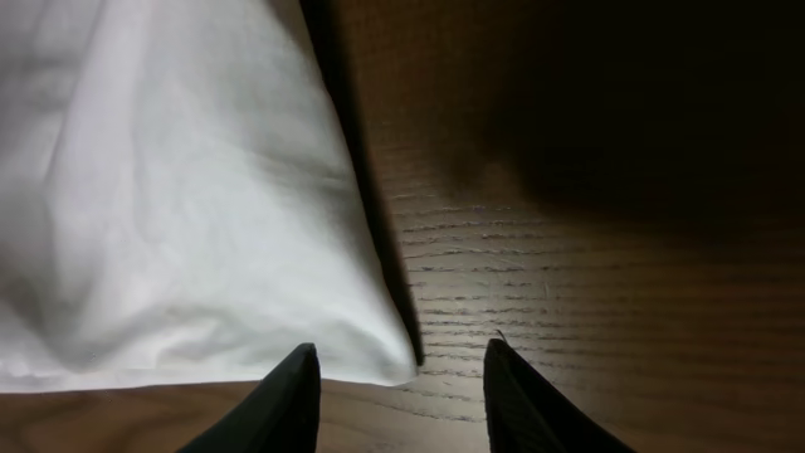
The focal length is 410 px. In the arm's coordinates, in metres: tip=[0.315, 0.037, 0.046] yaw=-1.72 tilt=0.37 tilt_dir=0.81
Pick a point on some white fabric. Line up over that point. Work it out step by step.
White fabric: at (189, 258)
Spot straight below the gripper: (448, 287)
Offset right in the image ≈ -0.114 m
Offset up in the image ≈ 0.001 m
Image right, in the arm's axes = (cos(yaw), sin(yaw)) = (cos(-1.72), sin(-1.72)) = (-0.149, -0.989)
Image up, in the arm's axes = (-sin(yaw), cos(yaw)) = (0.989, -0.149)
Move = offset right × image right + offset up × image up = -0.114 × (-0.149, -0.989) + 0.001 × (0.989, -0.149) = (0.018, 0.113) m
Goal = tip + move = (0.315, 0.037) + (0.018, 0.113) = (0.333, 0.150) m
Length of the move = √(0.018² + 0.113²) = 0.114 m
Lined up to begin with (within 0.02 m)? 0.114 ≥ 0.02, so no
